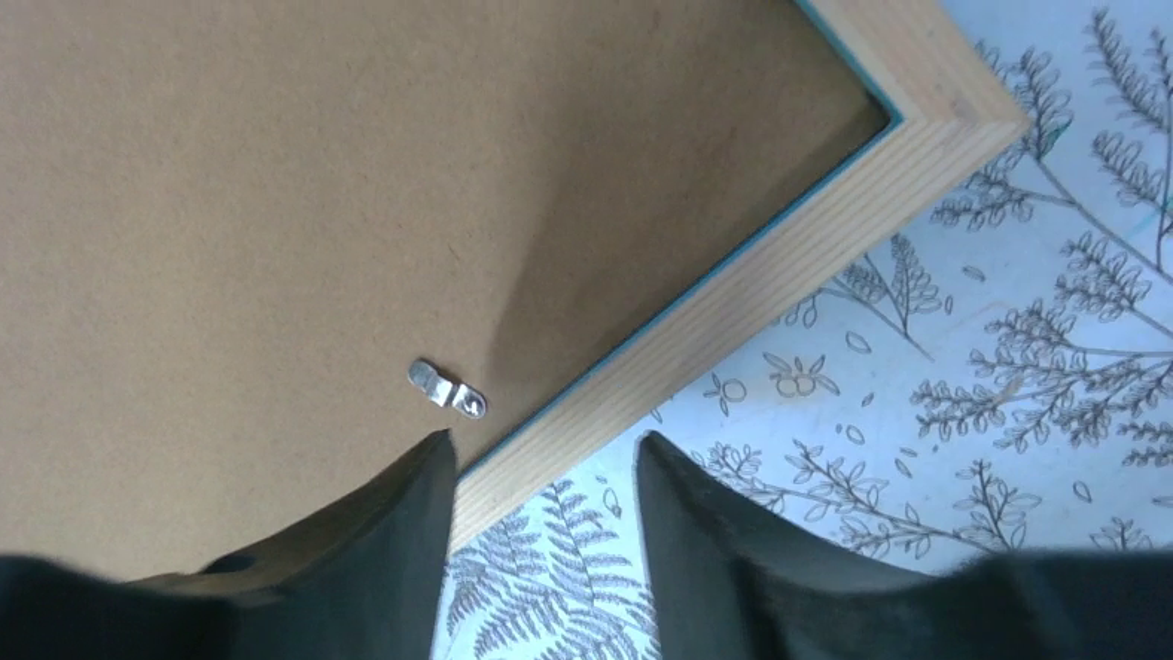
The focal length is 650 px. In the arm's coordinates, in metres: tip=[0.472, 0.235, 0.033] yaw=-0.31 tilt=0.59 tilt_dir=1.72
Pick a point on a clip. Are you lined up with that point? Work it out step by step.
Clip: pixel (447, 388)
Spot straight below the gripper: (568, 408)
Offset right in the picture ~ -0.035 m
Offset up in the picture ~ 0.002 m
Picture right, in the arm's axes = (cos(yaw), sin(yaw)) = (cos(-0.31), sin(-0.31)) = (0.952, -0.305)
Picture up, in the arm's axes = (-sin(yaw), cos(yaw)) = (0.305, 0.952)
Move = offset right * picture right + offset up * picture up = -0.035 * (0.952, -0.305) + 0.002 * (0.305, 0.952) = (-0.033, 0.013) m
Target = tip + move = (0.472, 0.235) + (-0.033, 0.013) = (0.439, 0.248) m
Distance to move = sqrt((-0.033)**2 + 0.013**2) = 0.035 m
Lined up (within 0.02 m)? 0.035 >= 0.02, so no
